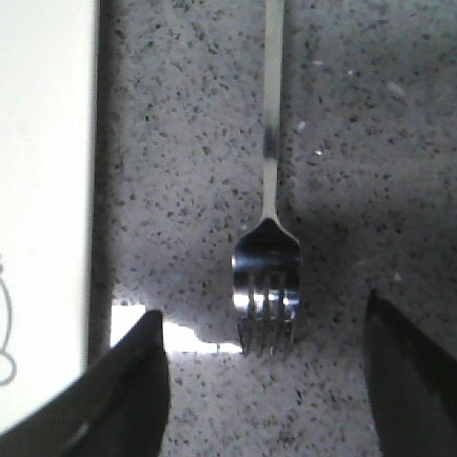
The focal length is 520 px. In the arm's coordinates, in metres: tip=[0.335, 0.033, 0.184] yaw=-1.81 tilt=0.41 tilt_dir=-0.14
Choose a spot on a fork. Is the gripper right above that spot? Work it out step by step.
Fork: pixel (265, 258)
Where the gripper would land: (276, 301)
Offset right in the image ~ -0.004 m
Offset up in the image ~ 0.015 m
Image right, in the arm's axes = (cos(yaw), sin(yaw)) = (cos(-1.81), sin(-1.81)) = (-0.237, -0.972)
Image up, in the arm's axes = (-sin(yaw), cos(yaw)) = (0.972, -0.237)
Move = offset right * image right + offset up * image up = -0.004 * (-0.237, -0.972) + 0.015 * (0.972, -0.237) = (0.016, 0.000) m
Target = tip + move = (0.335, 0.033) + (0.016, 0.000) = (0.351, 0.033) m
Distance to move = sqrt(0.016**2 + 0.000**2) = 0.016 m
Lined up (within 0.02 m)? 0.016 < 0.02, so yes
